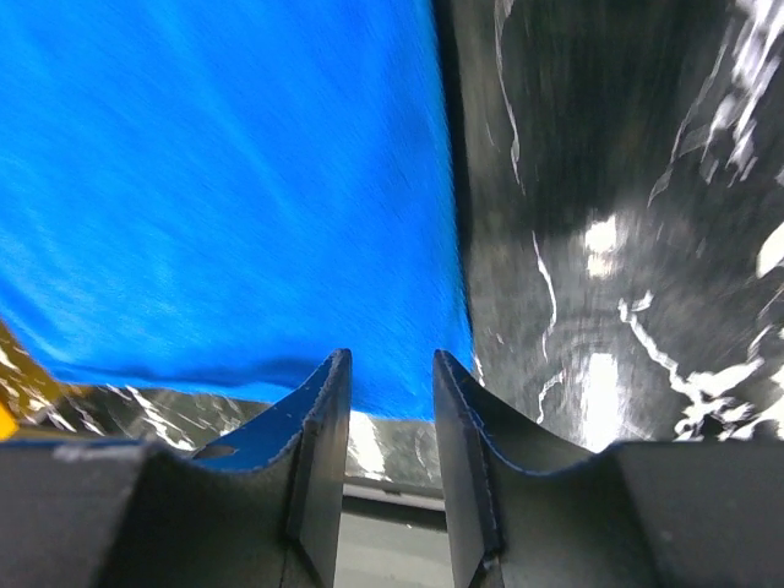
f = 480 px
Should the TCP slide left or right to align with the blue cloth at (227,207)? Looks like left.
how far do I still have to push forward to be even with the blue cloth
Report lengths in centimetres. Roughly 7.7 centimetres.
